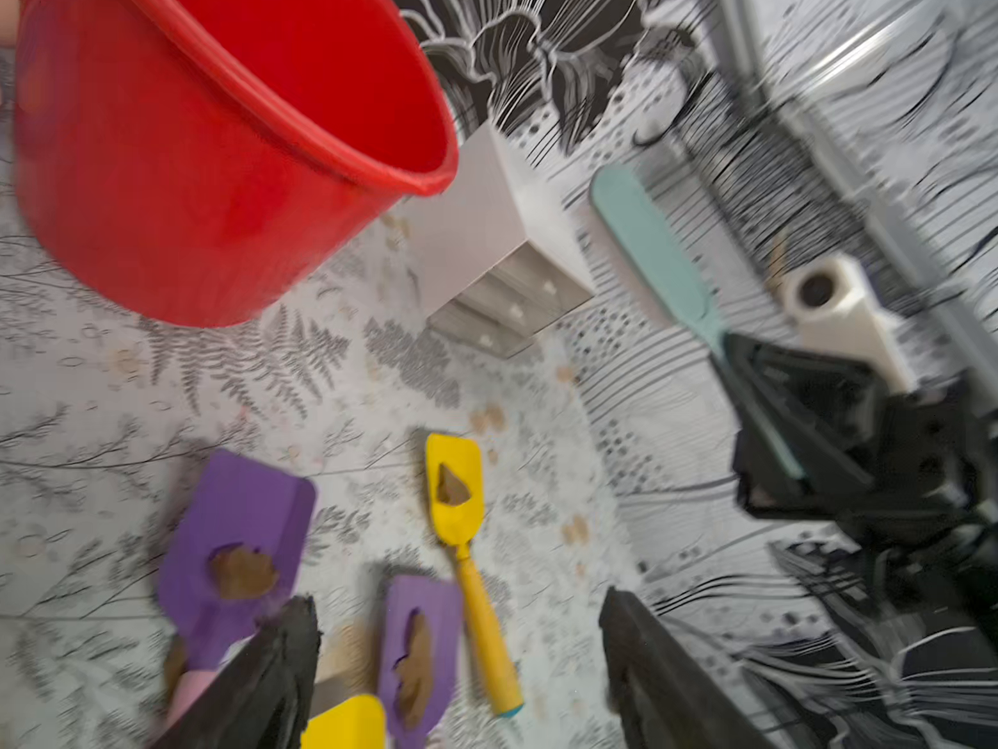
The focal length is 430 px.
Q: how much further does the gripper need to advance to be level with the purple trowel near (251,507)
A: 13.1 cm
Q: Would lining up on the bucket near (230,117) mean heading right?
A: No
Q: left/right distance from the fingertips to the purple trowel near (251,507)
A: Left by 12.0 cm
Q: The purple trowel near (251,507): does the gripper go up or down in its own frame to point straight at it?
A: Down
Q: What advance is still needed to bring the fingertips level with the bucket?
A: 11.9 cm
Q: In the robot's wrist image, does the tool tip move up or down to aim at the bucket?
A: Up
